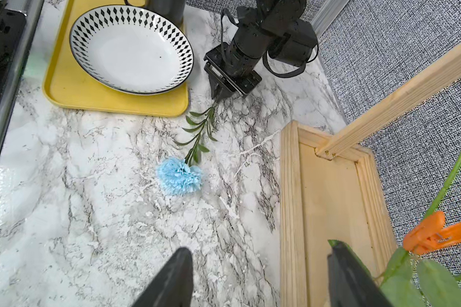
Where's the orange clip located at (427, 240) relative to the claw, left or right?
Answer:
Right.
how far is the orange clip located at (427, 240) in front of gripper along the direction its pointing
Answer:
9.1 cm.
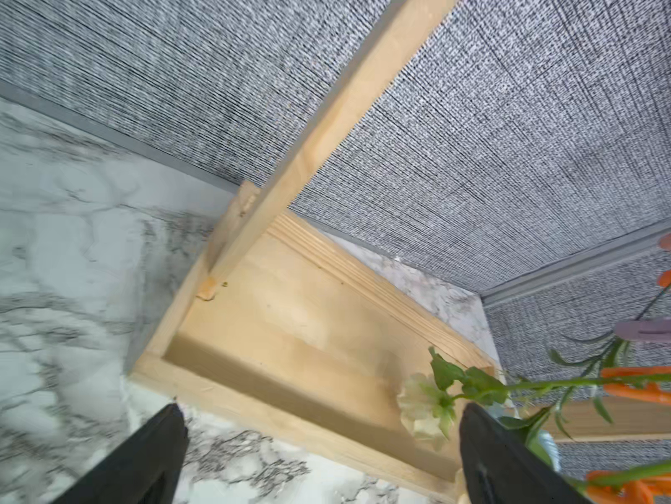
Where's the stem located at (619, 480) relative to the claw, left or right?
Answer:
Right.
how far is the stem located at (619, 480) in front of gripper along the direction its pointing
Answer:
3.0 cm.
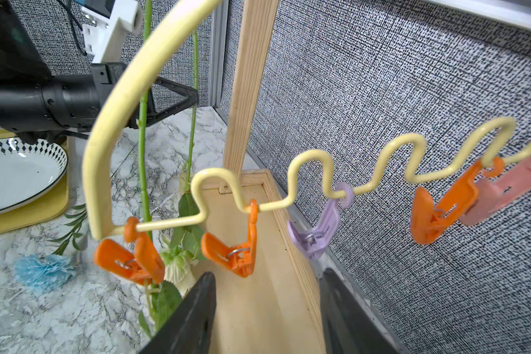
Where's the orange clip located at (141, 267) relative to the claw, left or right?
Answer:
Left.
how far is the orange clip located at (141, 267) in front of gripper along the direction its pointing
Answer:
2.6 cm.
